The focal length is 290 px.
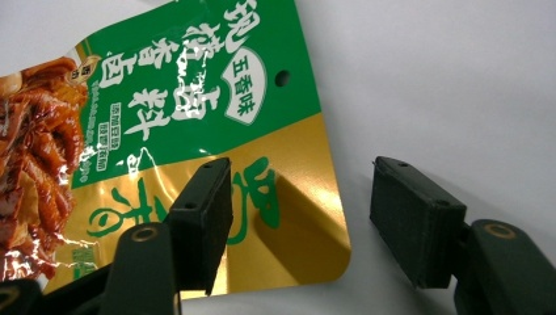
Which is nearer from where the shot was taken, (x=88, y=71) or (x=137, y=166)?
(x=137, y=166)

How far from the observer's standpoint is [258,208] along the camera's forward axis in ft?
0.374

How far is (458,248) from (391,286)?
1.69 inches

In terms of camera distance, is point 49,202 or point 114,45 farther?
point 114,45

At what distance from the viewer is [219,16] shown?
0.499 feet

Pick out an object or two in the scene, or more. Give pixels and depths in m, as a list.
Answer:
- pouch (164, 118): 0.142 m

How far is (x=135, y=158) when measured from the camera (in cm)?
13.9

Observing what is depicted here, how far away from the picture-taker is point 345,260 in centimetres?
10.0

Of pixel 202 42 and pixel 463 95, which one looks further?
pixel 202 42

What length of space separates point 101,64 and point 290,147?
13.3 cm

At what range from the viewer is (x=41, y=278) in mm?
141

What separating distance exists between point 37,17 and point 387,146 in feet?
0.971

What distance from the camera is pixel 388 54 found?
0.131 m

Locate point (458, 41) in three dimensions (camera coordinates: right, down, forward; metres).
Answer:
(0.079, -0.050, 0.123)

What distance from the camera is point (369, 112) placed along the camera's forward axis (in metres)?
0.125

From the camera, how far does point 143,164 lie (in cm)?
13.7

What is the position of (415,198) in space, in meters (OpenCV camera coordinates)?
(0.035, 0.010, 0.071)
